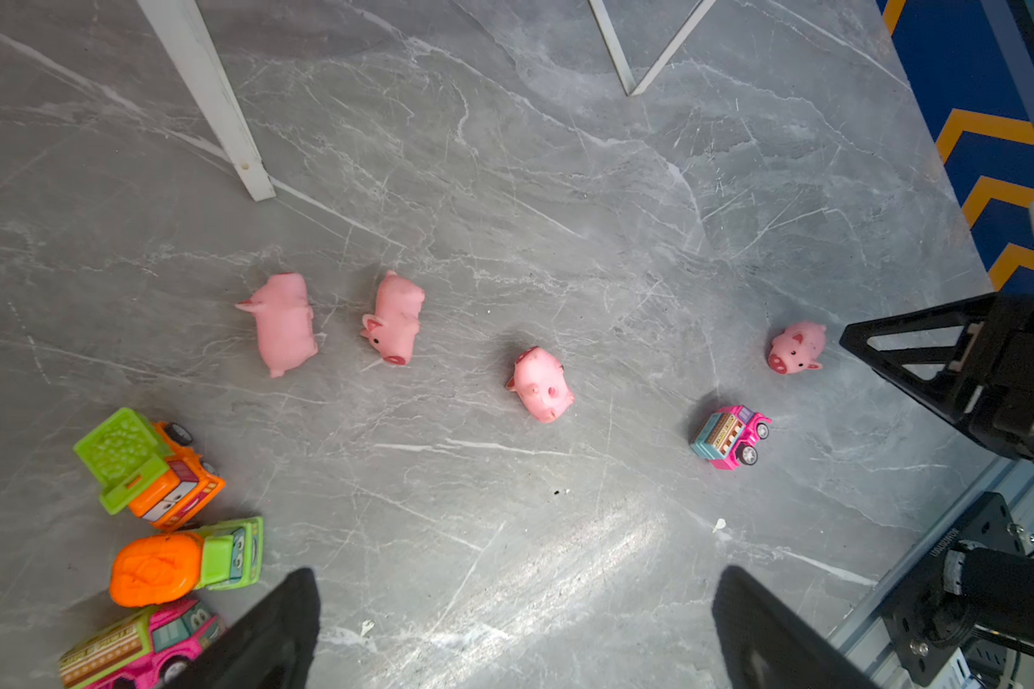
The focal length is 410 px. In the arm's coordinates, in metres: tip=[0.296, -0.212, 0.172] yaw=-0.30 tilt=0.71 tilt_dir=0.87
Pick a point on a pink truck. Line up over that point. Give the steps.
Pink truck: pixel (731, 436)
Going straight down, the gripper lands at: (431, 497)
Error right in the picture ≈ 0.204 m
Error up in the picture ≈ 0.032 m
Picture right, in the arm's axes = (cos(yaw), sin(yaw)) = (cos(-0.30), sin(-0.30)) = (0.955, -0.296)
Picture up, in the arm's axes = (-sin(yaw), cos(yaw)) = (0.296, 0.955)
Move = error right × picture right + error up × picture up = 0.204 × (0.955, -0.296) + 0.032 × (0.296, 0.955) = (0.204, -0.030) m
Goal = tip + move = (0.296, -0.212) + (0.204, -0.030) = (0.500, -0.242) m
Distance to move = √(0.204² + (-0.030)²) = 0.206 m
Already lined up (within 0.02 m)? 0.206 ≥ 0.02, so no
